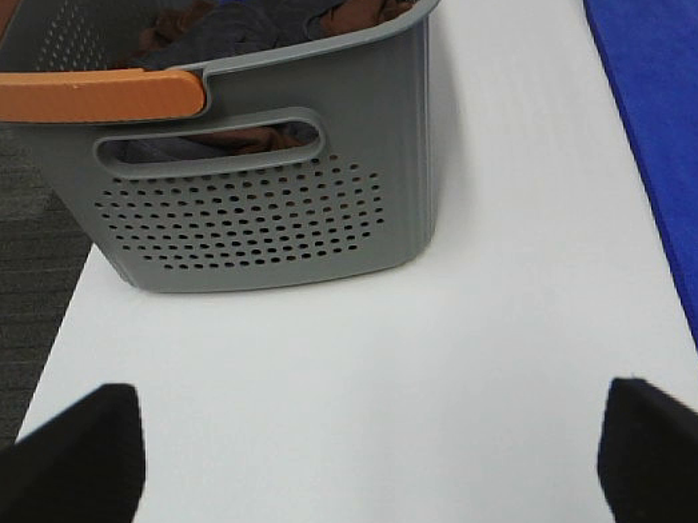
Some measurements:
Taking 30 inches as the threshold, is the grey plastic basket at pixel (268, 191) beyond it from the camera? No.
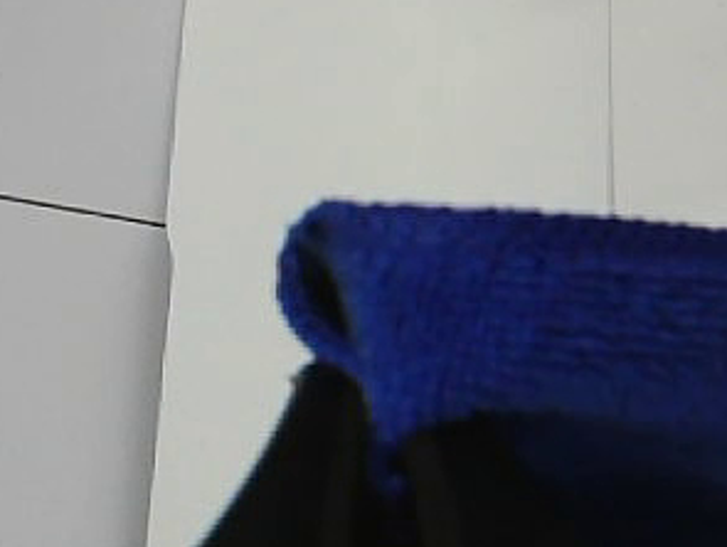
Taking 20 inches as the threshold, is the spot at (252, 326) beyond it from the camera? Yes.
